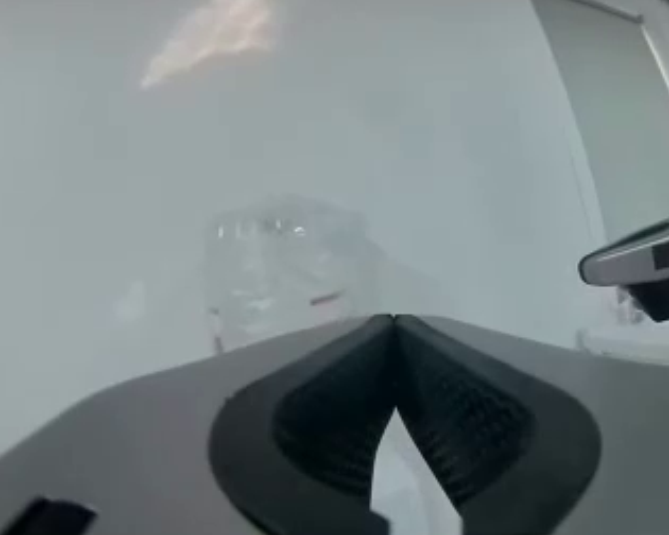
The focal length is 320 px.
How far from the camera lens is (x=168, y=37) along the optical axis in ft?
2.44

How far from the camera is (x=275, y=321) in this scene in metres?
0.51

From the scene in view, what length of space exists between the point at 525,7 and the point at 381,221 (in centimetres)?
116.9

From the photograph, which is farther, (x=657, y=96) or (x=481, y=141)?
(x=657, y=96)

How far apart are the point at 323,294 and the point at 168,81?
2.385 feet

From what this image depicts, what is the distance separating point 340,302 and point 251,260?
0.16 metres

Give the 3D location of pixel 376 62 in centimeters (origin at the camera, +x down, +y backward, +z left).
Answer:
(-60.8, -81.9, -11.1)

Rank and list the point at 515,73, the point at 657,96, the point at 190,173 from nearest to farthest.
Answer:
the point at 190,173 → the point at 515,73 → the point at 657,96

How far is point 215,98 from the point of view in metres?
0.77

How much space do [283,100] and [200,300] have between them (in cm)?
55.2

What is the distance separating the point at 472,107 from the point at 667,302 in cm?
88.2

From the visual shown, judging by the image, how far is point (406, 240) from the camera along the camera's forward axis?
0.85 meters

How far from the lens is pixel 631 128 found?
3.829ft

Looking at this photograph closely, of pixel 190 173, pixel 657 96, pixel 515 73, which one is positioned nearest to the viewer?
pixel 190 173

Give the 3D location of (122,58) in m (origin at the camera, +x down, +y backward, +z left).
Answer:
(-0.538, -0.734, 0.648)

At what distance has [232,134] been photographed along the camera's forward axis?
78.6 centimetres

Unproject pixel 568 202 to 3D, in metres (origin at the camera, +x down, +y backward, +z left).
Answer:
(-0.178, -0.916, -0.801)

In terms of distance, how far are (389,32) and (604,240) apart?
108.6 cm

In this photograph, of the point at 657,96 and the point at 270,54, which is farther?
the point at 657,96

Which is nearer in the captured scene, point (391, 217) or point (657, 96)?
point (391, 217)

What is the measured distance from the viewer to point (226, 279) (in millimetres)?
515

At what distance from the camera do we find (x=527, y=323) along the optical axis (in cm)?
89.8

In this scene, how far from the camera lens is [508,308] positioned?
2.911 feet
